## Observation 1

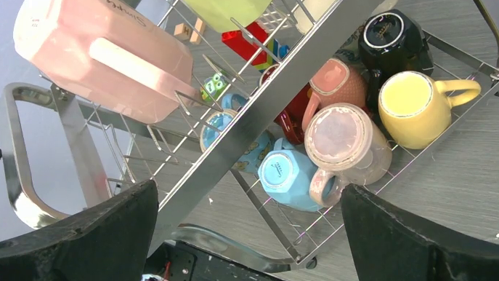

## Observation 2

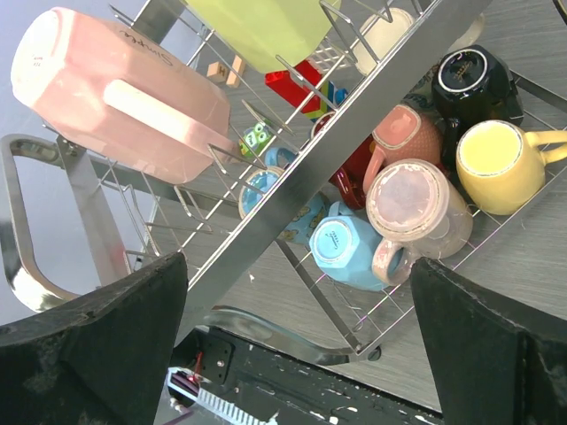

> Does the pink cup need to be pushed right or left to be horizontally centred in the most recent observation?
Right
